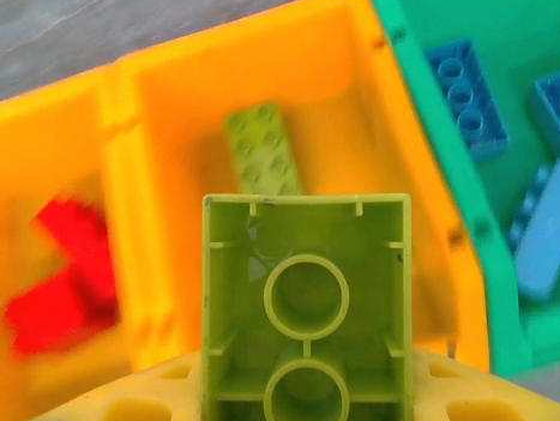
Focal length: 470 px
nearer the camera? pixel [531, 139] or the lime brick @ [307, 308] Answer: the lime brick @ [307, 308]
Judging by depth only, is pixel [335, 176] nearer to the viewer than pixel [206, 60]? True or false? Answer: false
Estimate the distance that separates the lime lego @ [262, 146] and the lime brick @ [307, 308]. Measure in centimetres. Answer: 18.2 cm
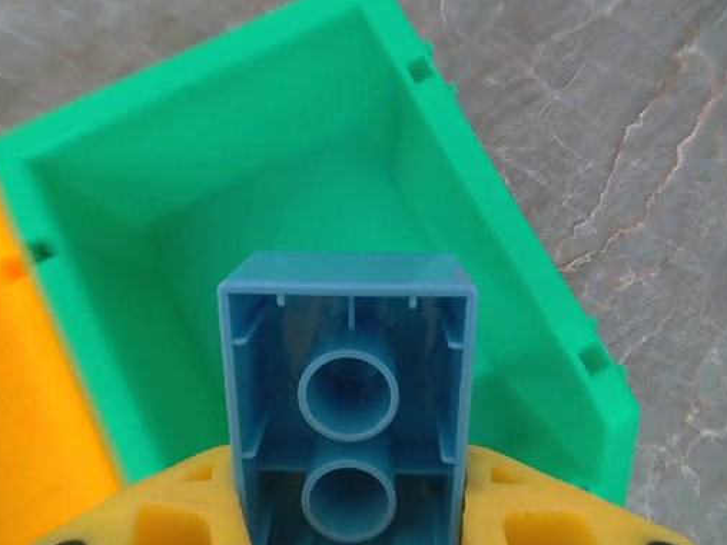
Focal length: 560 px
nearer the camera? pixel [6, 508] or the green bin @ [186, 96] Answer: the green bin @ [186, 96]
Judging by depth only, is pixel [368, 455] nearer to the viewer than pixel [9, 538]? True or false? Answer: true
Estimate the distance that separates the green bin @ [186, 96] and pixel [368, 455]. Measure in centimetres. Answer: 12.1 cm
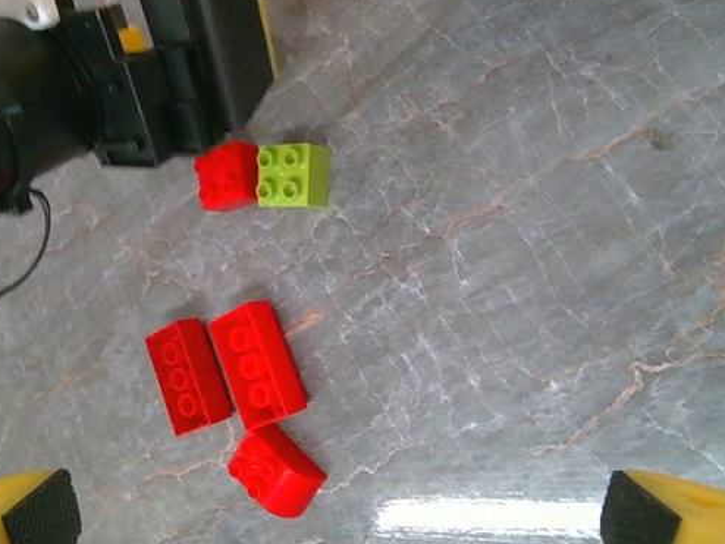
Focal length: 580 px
nearer the camera? pixel [578, 293] or the green lego @ [294, 173] Answer: pixel [578, 293]
Estimate the distance that separates the red lego @ [225, 176] and the green lego @ [294, 173]. Measure in centimetres. Answer: 4.6 cm
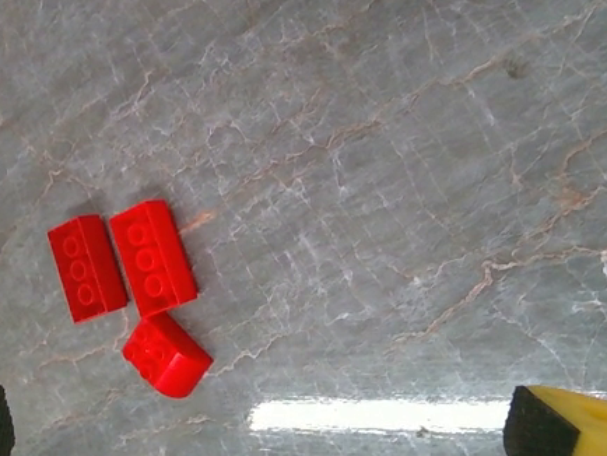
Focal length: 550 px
Estimate the distance that separates the table @ [431, 225] and pixel [431, 413]. Measure in centimetres. Answer: 9.4 cm
